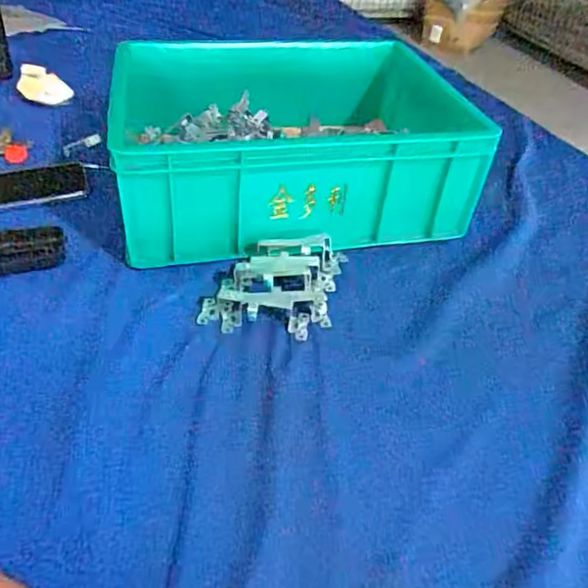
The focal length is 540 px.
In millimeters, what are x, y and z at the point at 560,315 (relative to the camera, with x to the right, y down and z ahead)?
(284, 16, 589)

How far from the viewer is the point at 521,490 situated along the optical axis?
1.476 feet

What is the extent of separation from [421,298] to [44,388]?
375 millimetres

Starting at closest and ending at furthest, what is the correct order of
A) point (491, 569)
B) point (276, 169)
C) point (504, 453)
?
point (491, 569) → point (504, 453) → point (276, 169)

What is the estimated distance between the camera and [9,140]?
0.708 metres

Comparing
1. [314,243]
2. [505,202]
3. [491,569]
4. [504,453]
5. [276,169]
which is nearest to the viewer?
[491,569]

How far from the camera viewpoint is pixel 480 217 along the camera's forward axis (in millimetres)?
677

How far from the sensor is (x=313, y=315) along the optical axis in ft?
1.786

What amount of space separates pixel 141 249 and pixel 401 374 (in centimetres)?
28.6

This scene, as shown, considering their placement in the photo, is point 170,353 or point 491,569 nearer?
point 491,569

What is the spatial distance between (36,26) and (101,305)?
2.682 ft

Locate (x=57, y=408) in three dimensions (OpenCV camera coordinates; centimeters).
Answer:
(-20.7, 9.3, 49.5)

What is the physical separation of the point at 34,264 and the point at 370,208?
0.360 m

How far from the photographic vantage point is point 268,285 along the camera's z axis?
1.730 ft

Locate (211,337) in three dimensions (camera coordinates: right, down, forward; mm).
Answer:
(-79, 35, 531)

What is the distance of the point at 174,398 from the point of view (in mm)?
508

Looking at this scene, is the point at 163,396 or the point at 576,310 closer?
the point at 163,396

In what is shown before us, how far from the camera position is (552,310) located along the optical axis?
1.948 ft

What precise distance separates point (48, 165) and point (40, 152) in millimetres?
29

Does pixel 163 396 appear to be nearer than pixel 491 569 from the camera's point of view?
No

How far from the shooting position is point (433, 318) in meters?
0.571

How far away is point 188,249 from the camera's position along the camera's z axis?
1.868 feet

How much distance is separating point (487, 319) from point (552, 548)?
21.9 cm
